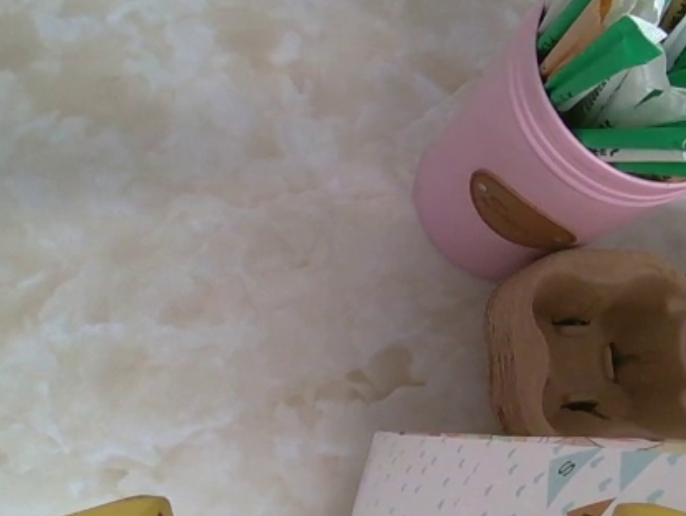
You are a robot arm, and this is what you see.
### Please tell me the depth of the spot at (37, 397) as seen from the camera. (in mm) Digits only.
327

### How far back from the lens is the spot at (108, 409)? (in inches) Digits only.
13.1

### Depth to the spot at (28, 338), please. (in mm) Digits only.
335

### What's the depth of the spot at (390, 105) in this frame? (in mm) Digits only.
408

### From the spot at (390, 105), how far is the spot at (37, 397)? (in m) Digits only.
0.257

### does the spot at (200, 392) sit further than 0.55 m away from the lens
nope

